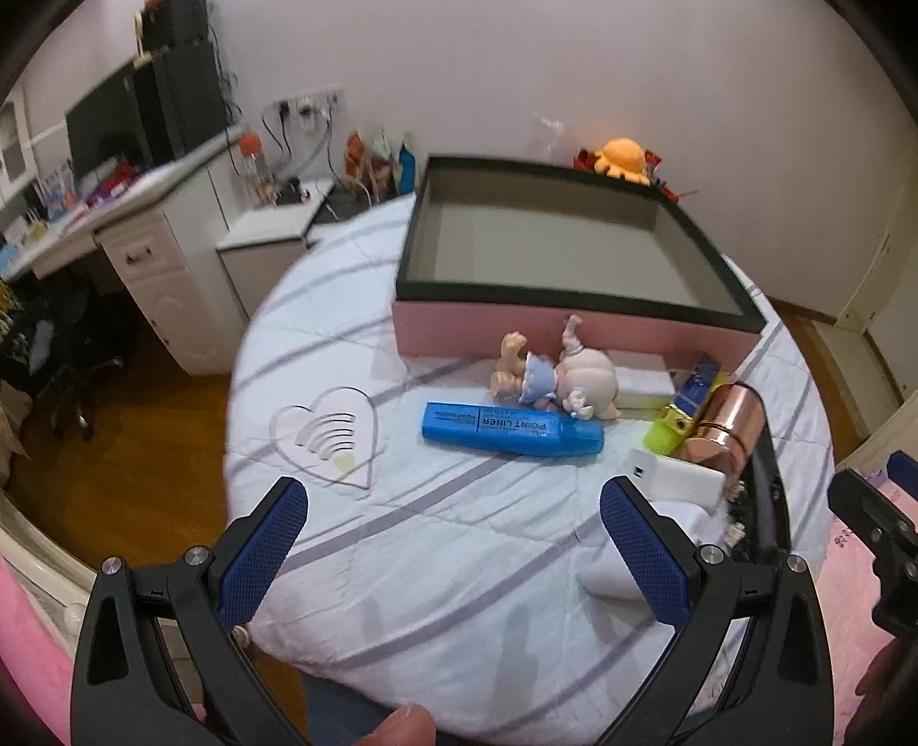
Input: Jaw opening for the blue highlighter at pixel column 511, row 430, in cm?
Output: Around 2.7 cm across.
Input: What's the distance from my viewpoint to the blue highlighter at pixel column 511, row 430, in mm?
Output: Around 190 mm.
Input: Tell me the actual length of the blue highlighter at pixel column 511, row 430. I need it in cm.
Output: I make the blue highlighter at pixel column 511, row 430 about 10.3 cm.
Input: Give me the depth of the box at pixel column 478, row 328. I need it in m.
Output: Close to 0.216 m.
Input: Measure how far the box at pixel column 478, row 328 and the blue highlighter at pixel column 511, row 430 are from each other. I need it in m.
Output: My estimate is 0.066 m.
